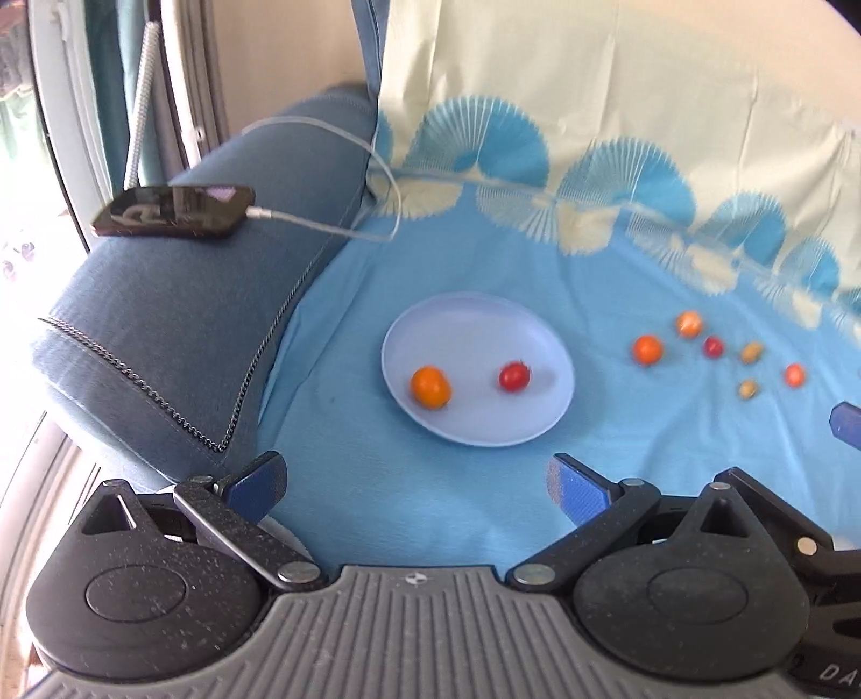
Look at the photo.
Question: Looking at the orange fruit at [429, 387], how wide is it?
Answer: 4.2 centimeters

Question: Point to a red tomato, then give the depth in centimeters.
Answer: [514, 375], 38.6 centimeters

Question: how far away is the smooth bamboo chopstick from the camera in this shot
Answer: smooth bamboo chopstick not found

